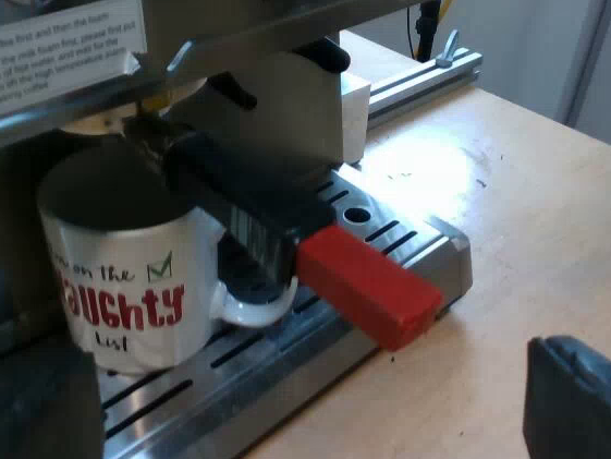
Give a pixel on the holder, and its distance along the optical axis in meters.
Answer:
(260, 198), 0.228 meters

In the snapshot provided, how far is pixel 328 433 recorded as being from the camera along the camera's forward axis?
1.264ft

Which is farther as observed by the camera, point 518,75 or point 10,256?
point 518,75

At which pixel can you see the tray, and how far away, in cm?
(447, 255), 43.8 cm

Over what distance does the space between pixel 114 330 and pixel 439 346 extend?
22.3 centimetres

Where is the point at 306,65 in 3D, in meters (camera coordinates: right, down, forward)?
(0.001, -0.109, 0.443)

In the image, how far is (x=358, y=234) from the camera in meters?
0.44

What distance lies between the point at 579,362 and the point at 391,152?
0.55 m

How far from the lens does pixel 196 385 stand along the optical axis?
1.111 feet

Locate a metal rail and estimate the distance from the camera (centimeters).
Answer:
(422, 79), 70.8 centimeters

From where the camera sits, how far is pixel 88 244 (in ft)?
0.95

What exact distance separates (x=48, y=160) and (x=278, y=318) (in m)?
0.14

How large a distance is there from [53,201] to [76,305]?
53 millimetres

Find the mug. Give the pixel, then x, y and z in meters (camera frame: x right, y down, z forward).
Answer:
(118, 280), at (-0.085, 0.023, 0.301)

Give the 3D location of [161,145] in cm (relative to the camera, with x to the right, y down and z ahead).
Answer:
(-5.5, -3.2, 25.5)

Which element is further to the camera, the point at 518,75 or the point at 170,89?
the point at 518,75

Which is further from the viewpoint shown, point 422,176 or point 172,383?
point 422,176

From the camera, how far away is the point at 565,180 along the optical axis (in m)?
0.62

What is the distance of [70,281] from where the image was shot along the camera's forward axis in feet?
1.01

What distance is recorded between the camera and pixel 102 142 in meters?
0.34

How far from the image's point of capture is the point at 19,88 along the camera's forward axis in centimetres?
19.2
